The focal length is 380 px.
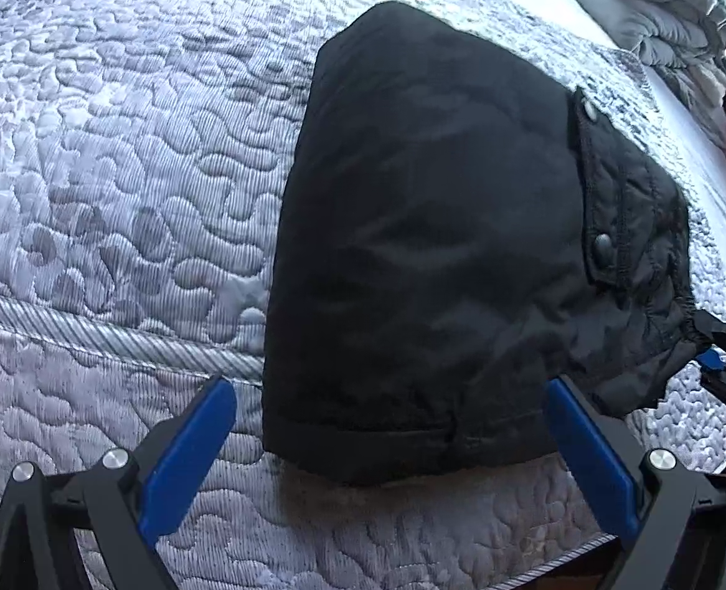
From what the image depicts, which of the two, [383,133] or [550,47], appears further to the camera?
[550,47]

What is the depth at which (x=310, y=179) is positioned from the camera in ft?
0.523

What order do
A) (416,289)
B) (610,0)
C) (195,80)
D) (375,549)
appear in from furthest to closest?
(610,0) > (195,80) > (375,549) > (416,289)

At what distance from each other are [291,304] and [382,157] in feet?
0.223

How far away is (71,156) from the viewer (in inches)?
6.79

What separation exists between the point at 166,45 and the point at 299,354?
0.258 metres

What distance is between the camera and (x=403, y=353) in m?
0.141

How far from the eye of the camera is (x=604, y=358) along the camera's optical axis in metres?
0.182

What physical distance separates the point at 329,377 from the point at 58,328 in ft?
0.470

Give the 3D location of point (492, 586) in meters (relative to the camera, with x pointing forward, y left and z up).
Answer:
(0.192, -0.081, -0.193)

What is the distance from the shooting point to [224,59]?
237 millimetres

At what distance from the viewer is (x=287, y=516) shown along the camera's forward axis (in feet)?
0.547

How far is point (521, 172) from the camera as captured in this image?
16.4 centimetres

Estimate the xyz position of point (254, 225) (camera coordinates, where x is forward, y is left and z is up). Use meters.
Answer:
(0.206, 0.060, 0.038)

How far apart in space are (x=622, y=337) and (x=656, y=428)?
205mm

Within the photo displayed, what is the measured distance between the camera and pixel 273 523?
16.3cm

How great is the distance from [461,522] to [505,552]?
0.155 feet

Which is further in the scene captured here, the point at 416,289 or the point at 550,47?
the point at 550,47

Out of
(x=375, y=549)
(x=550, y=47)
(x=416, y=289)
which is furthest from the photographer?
(x=550, y=47)

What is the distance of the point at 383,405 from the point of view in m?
0.142

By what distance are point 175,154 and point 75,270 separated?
89 millimetres

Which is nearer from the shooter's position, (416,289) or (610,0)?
(416,289)

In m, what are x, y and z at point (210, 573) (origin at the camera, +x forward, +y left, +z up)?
(0.142, 0.076, -0.135)
